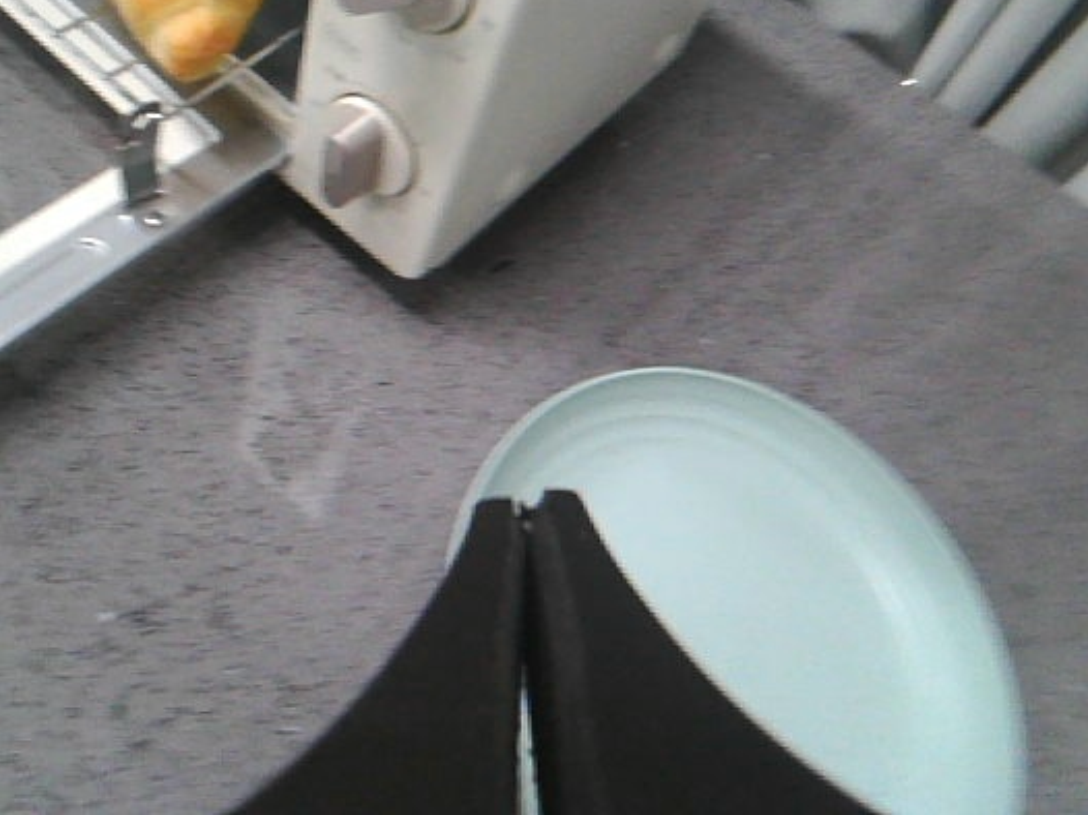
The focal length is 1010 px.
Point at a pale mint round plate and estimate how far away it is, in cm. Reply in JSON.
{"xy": [801, 571], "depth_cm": 38.1}
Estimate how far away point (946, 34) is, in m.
0.578
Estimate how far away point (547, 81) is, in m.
0.326
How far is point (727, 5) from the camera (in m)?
0.582
